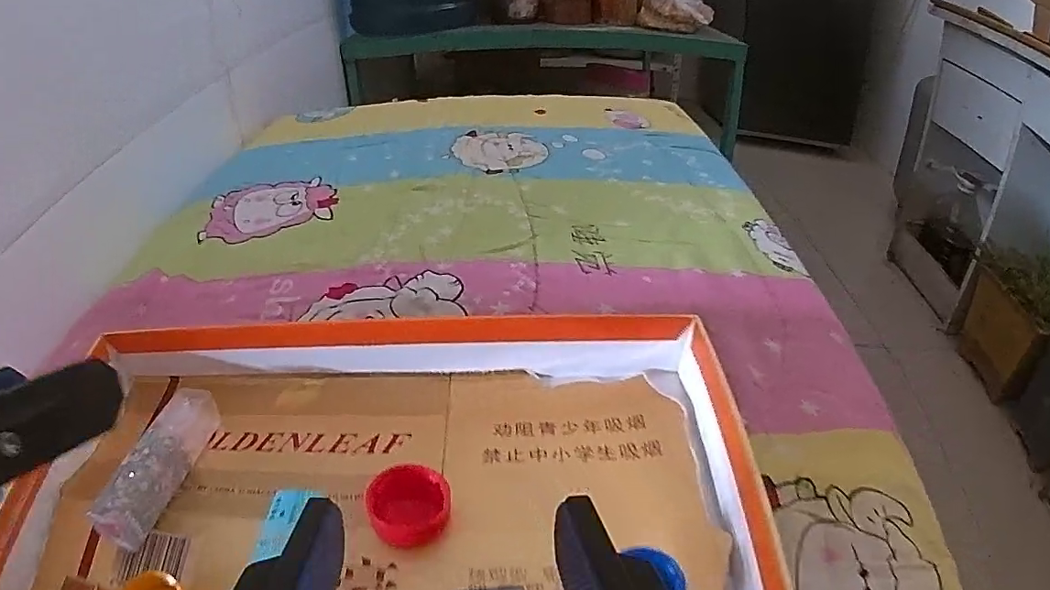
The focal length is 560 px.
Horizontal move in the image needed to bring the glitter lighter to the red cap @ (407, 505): right.
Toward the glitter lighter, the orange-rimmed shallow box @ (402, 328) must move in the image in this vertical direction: down.
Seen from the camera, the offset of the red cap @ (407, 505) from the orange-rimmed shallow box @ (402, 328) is 1 cm to the right, 7 cm down and 4 cm back.
